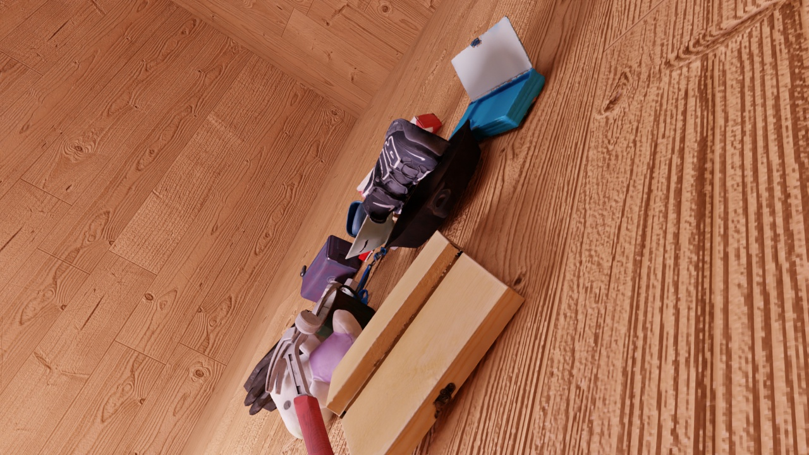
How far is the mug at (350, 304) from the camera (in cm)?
99.9
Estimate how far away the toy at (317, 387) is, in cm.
90.2
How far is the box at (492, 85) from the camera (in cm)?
95.0
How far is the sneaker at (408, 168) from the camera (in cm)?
94.7
